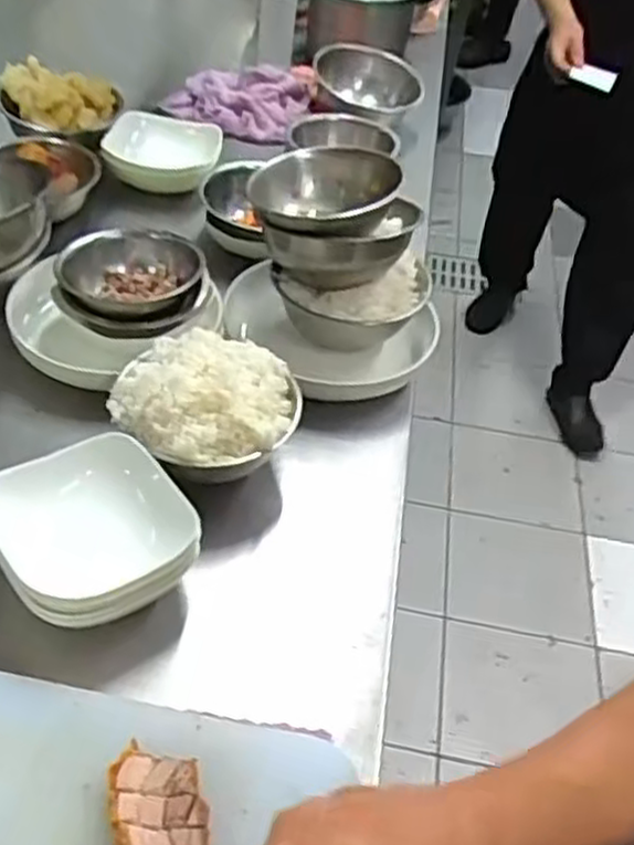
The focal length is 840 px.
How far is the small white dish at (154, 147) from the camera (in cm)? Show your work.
Opposite edges: (100, 144), (216, 165)
Real size ≈ 15.9 cm
Apparent size = √((216 − 100)² + (165 − 144)²) = 118 px
Distance from the camera = focal length × real size / apparent size = 840 × 15.9 / 118 = 113.2 cm
